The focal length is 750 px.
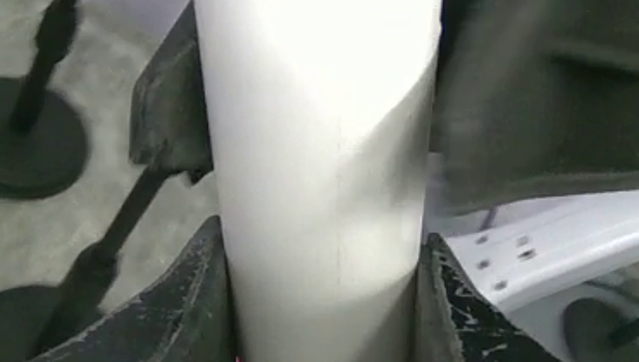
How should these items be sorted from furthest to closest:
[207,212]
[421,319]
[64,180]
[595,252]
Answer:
[207,212] > [64,180] > [595,252] > [421,319]

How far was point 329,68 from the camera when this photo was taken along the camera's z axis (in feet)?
0.31

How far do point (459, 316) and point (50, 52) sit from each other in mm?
464

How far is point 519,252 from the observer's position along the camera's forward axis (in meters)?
0.50

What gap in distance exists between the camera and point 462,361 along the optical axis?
3.29 inches

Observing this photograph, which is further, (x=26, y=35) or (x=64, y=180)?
(x=26, y=35)

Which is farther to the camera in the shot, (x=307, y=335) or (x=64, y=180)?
(x=64, y=180)

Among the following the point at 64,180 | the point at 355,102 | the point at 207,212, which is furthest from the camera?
the point at 207,212

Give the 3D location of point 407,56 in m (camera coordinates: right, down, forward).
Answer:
(0.012, -0.017, 0.098)

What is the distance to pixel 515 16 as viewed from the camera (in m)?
0.11

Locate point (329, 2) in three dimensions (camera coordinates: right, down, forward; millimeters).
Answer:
(1, -22, 89)

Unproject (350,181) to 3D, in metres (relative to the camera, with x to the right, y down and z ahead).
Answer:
(0.005, 0.000, 0.106)

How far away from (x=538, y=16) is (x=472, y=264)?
0.42 meters

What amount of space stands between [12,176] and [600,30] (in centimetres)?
50.2

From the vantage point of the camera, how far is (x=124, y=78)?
0.68 meters

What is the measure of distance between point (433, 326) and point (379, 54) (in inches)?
1.44

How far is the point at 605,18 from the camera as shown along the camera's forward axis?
0.14m

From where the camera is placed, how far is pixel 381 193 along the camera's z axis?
109 millimetres

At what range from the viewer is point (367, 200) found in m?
0.11

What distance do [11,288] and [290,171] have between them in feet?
1.53

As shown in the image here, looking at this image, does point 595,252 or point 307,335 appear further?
point 595,252

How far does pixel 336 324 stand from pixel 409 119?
1.46 inches

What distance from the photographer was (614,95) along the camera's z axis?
5.57 inches
